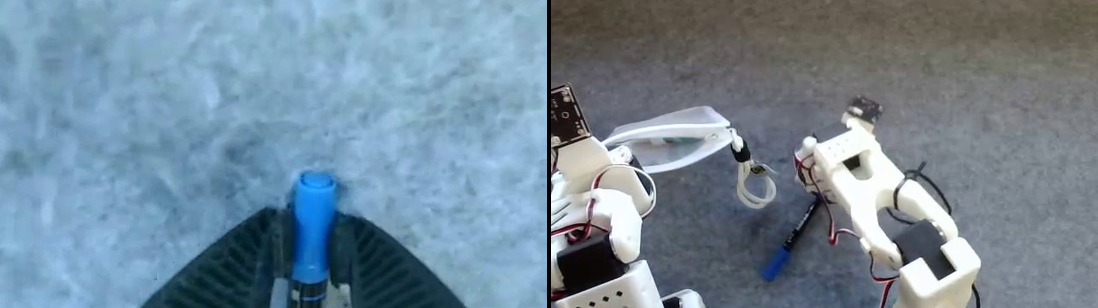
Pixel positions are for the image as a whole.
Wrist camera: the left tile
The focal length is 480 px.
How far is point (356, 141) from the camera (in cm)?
11.6
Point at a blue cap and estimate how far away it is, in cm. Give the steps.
Position in the image: (314, 200)
Edges: (314, 171), (314, 282)
Span in pixels = 282 − 171 = 111 px
Physical span ≈ 2.7 cm
Distance = focal length × physical span / span in pixels = 480 × 2.7 / 111 = 11.7 cm
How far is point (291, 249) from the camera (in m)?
0.115
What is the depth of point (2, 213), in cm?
12.8
